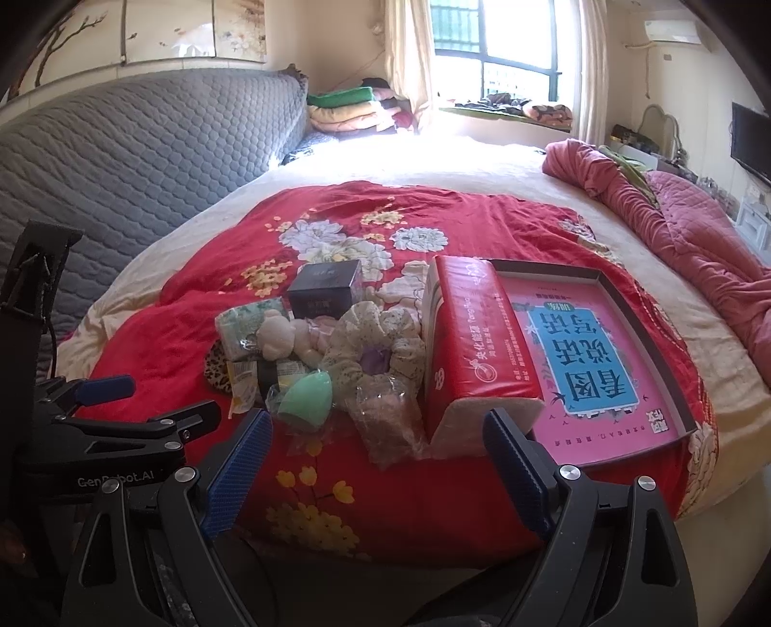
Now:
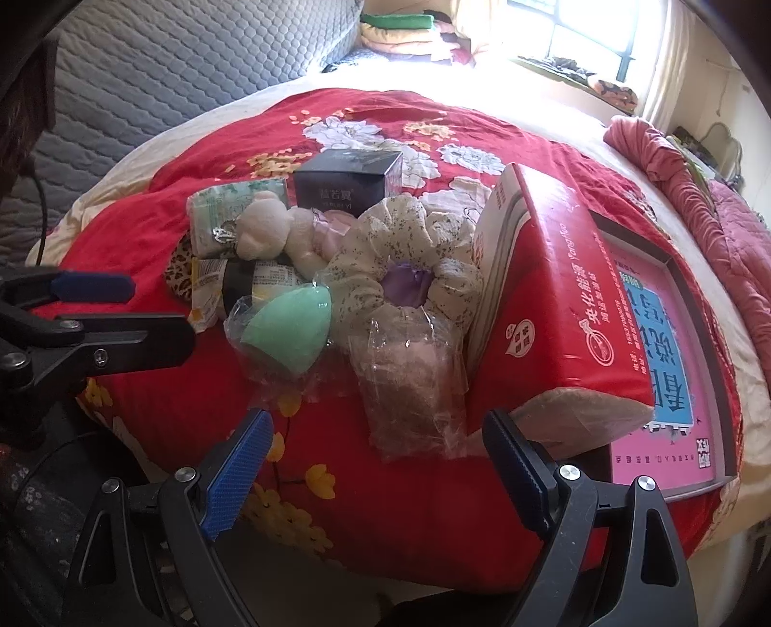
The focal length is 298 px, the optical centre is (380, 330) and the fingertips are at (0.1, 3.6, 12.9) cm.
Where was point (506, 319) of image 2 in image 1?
[434, 369]
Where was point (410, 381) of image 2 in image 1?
[384, 416]
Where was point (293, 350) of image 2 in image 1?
[312, 412]
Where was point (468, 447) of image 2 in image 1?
[430, 451]
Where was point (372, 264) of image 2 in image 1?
[351, 352]
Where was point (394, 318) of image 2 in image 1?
[370, 383]
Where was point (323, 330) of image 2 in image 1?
[329, 397]
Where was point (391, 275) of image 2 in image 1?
[365, 355]
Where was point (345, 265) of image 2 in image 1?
[334, 356]
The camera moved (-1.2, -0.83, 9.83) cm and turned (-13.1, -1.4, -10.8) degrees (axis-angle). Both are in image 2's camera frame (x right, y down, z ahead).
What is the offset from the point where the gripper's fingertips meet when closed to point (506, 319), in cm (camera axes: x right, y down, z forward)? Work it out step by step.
Same point in image 1: (434, 369)
Lens distortion: too large to triangulate
Estimated depth ≈ 12.8 cm
Right of the camera ≈ 5.8 cm
Down from the camera ≈ -0.5 cm
Offset = (right, down, depth) - fingertips = (5.8, -0.5, 12.8) - (0.1, 3.6, 12.9) = (5.7, -4.1, -0.1) cm
Between the fingers? no
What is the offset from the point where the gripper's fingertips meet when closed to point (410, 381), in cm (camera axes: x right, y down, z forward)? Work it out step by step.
Same point in image 1: (384, 416)
Lens distortion: too large to triangulate
Estimated depth ≈ 13.4 cm
Right of the camera = (x - centre x) × depth / focal length = (410 - 380) × 13.4 / 298 = 1.3 cm
Down from the camera = (y - centre y) × depth / focal length = (381 - 330) × 13.4 / 298 = 2.3 cm
Offset = (right, down, depth) - fingertips = (1.3, 2.3, 13.4) - (0.1, 3.6, 12.9) = (1.2, -1.3, 0.5) cm
Between the fingers? maybe
